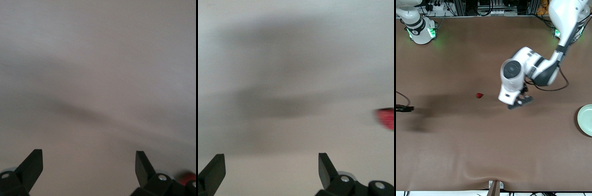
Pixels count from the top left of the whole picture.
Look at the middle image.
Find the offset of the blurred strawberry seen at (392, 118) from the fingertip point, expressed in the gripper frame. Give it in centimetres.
right by 16.7 / up by 2.3 / forward by 6.2

